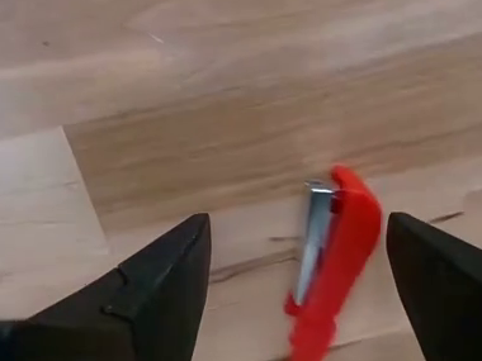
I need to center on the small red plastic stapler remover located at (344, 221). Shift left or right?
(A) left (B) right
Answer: (B) right
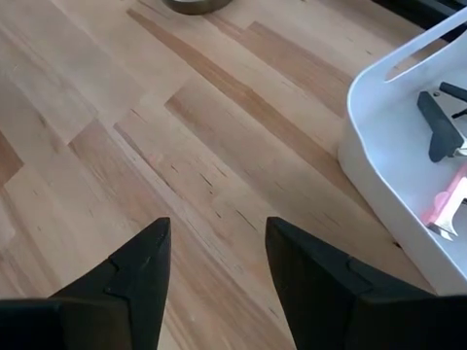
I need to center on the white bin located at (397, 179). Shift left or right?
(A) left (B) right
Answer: (B) right
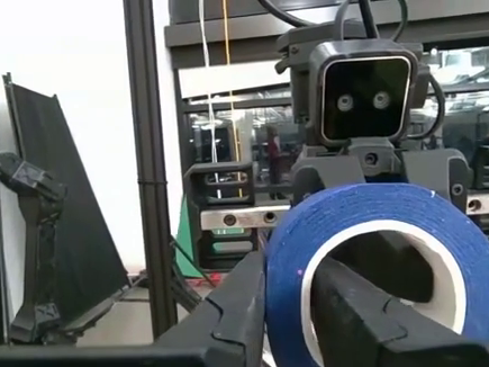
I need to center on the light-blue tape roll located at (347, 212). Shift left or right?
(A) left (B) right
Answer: (B) right
